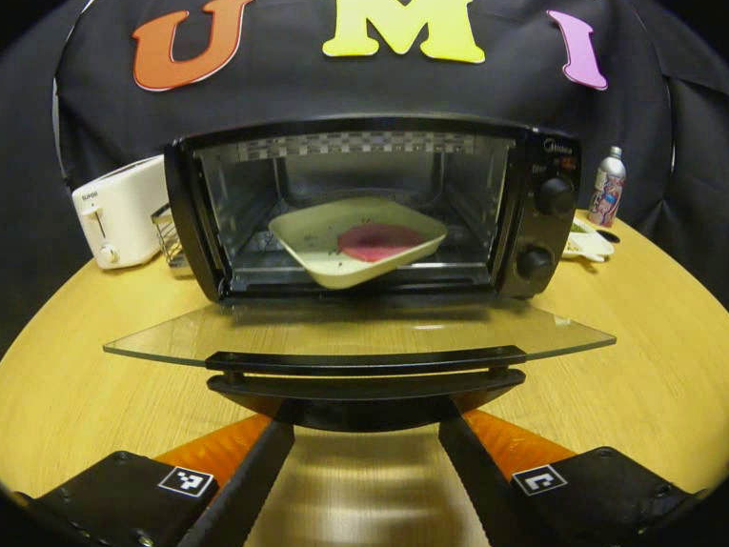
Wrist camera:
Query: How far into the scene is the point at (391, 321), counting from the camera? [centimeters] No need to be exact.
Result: approximately 26 cm
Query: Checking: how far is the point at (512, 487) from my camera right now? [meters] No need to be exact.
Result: approximately 0.06 m
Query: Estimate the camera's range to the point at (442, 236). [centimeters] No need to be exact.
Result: approximately 24 cm
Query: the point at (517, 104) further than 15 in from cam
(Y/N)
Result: Y
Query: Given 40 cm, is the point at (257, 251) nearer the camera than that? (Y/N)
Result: Y
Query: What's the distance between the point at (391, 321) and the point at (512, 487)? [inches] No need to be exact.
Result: approximately 8 in
